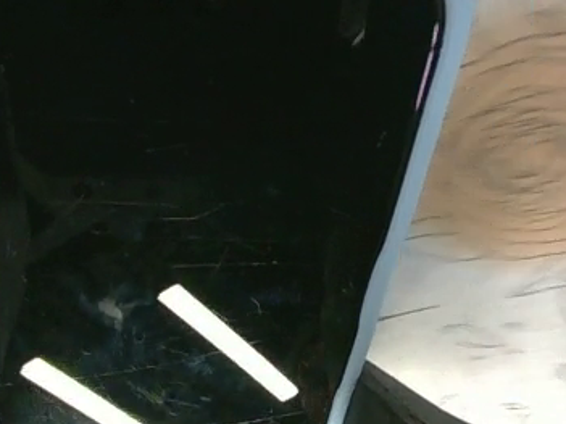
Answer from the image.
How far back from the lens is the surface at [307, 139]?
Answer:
Looks like 0.092 meters.
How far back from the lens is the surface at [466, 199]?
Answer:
Looks like 0.119 meters.
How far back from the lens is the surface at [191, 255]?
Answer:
Looks like 0.102 meters.
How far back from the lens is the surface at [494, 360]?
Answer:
Looks like 0.145 meters.
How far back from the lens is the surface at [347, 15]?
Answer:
Looks like 0.082 meters.
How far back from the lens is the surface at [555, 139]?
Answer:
Looks like 0.110 meters.
